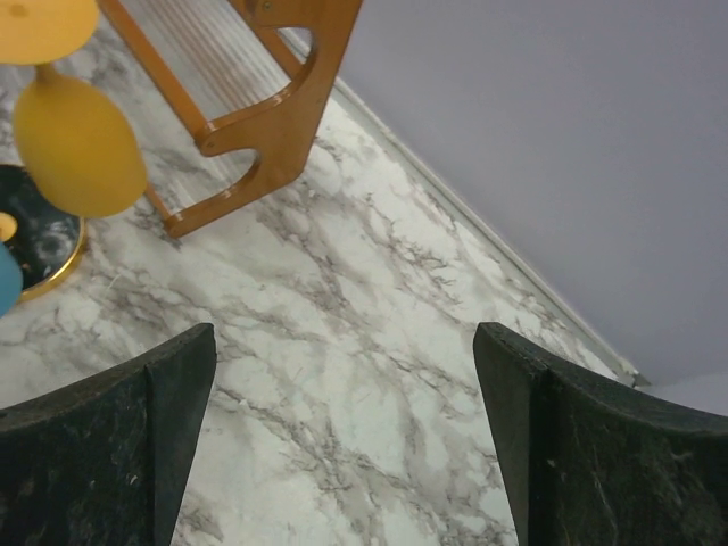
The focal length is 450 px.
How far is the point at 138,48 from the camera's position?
1.352 ft

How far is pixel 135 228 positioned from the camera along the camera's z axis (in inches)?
20.14

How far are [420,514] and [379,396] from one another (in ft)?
0.447

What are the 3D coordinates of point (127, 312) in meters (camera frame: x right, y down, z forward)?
(-0.255, 0.040, 0.477)

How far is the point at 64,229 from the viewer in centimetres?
46.9

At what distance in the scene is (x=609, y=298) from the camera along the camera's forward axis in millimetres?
630

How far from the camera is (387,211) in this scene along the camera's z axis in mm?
632

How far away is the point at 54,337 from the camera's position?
1.466 ft

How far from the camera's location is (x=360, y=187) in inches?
24.88

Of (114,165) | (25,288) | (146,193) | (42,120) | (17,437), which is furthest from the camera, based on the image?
(146,193)

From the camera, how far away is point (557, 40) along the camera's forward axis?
464 millimetres

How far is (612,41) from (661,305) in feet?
1.119

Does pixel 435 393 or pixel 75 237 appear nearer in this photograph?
pixel 75 237

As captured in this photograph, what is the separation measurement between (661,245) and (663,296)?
8.1 cm

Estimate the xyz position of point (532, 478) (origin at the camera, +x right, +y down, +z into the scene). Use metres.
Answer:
(0.038, 0.046, 0.101)

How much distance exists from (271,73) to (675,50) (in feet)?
1.628

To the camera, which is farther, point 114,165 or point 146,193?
point 146,193
